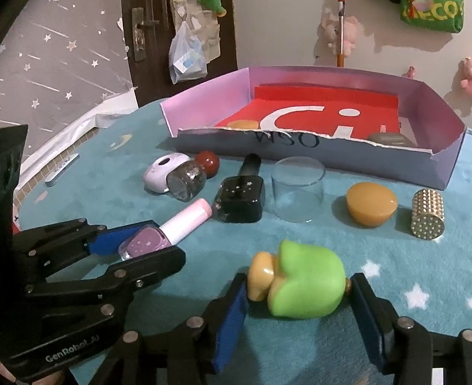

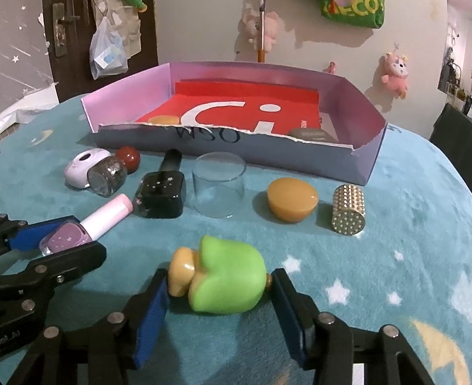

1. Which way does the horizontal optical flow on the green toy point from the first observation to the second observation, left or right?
left
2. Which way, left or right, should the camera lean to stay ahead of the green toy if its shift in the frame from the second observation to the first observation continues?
right
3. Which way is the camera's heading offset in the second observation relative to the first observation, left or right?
right
